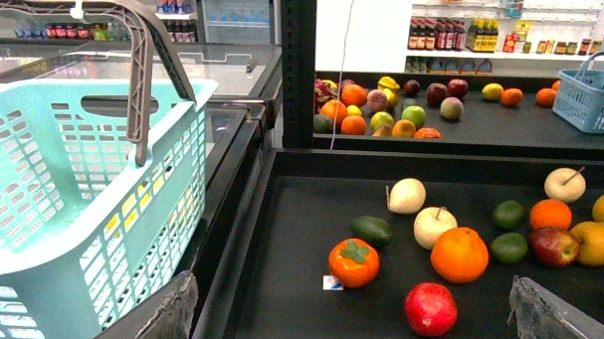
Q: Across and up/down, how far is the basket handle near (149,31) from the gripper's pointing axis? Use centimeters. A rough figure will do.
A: You'd move 15 cm left and 3 cm up.
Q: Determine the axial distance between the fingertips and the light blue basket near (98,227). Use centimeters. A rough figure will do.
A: Still 13 cm.
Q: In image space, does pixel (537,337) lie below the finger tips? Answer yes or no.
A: Yes.
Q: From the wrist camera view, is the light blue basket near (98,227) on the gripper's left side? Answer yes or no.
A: Yes.
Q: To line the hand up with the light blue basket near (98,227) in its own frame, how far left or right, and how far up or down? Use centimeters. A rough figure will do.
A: Shift 14 cm left and 7 cm down.
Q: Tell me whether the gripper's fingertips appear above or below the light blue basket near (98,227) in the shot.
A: The gripper's fingertips appear below the light blue basket near (98,227) in the shot.
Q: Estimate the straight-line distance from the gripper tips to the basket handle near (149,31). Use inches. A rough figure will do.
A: 12 in, roughly.
